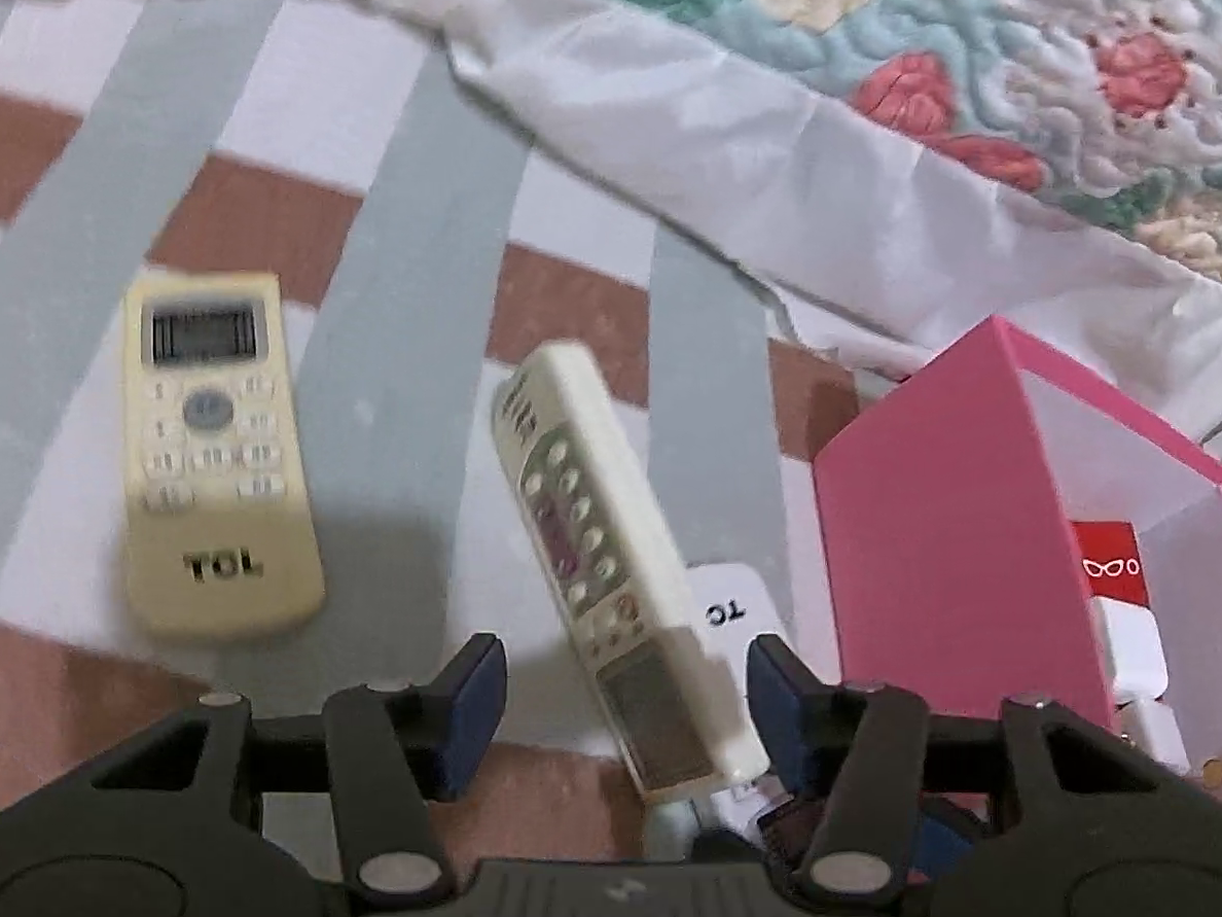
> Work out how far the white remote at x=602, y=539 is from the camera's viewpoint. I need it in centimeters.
Approximately 22.0 centimeters.
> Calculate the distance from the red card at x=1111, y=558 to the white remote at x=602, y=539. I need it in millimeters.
Approximately 345 millimeters.
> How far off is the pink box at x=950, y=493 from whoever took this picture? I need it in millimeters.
Approximately 253 millimeters.
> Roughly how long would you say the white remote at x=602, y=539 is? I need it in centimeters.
Approximately 13.9 centimeters.
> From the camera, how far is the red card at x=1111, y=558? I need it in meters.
Approximately 0.390 meters.
